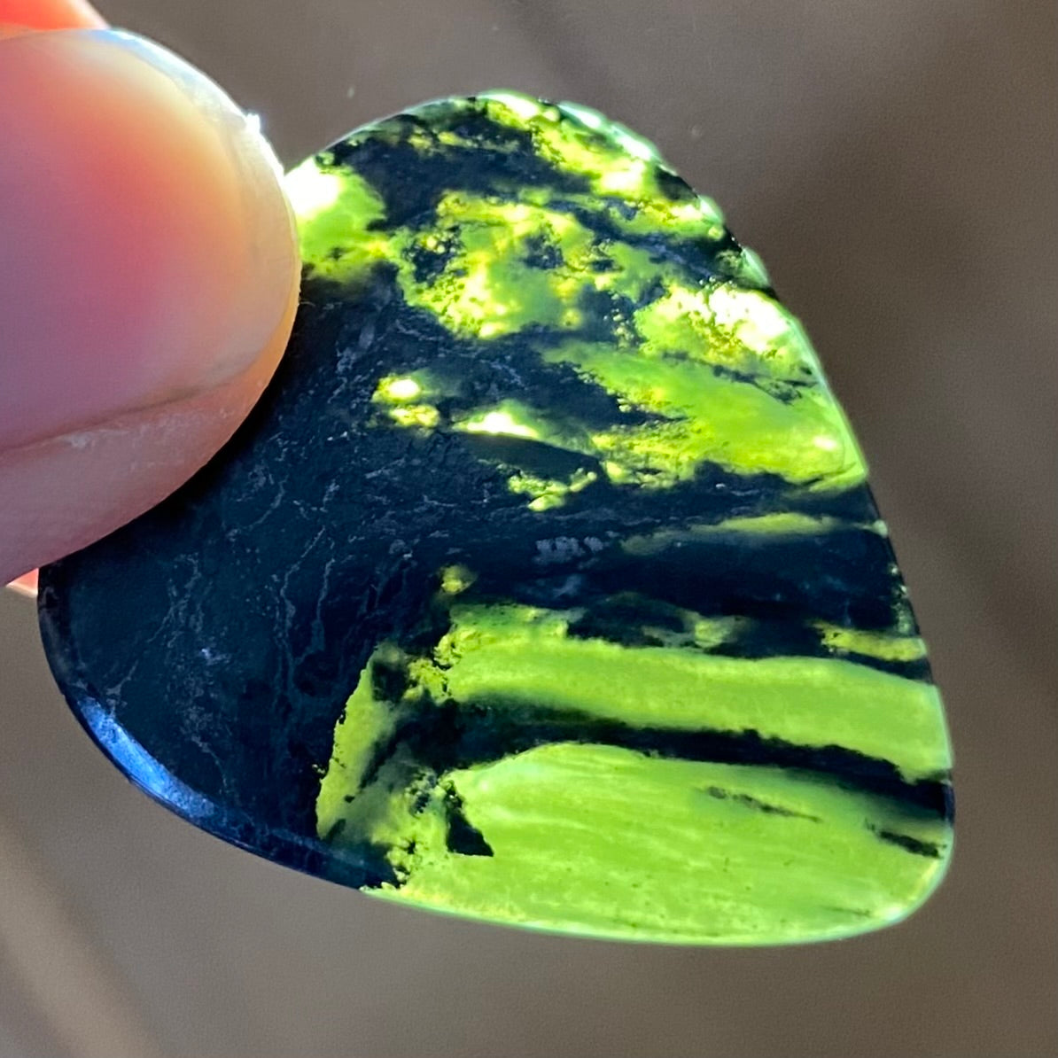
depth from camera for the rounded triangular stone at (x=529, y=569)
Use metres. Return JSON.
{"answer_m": 0.063}
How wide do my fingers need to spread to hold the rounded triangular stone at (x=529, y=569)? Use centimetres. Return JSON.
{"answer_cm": 3.3}
